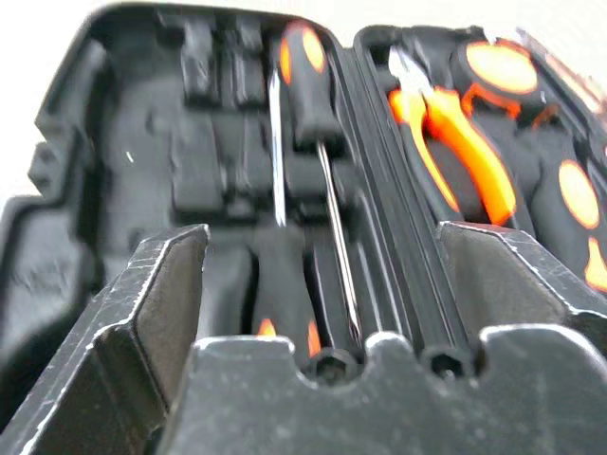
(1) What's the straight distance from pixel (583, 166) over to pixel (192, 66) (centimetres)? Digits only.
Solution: 21.3
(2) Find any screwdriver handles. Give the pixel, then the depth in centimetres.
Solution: (303, 66), 19.9cm
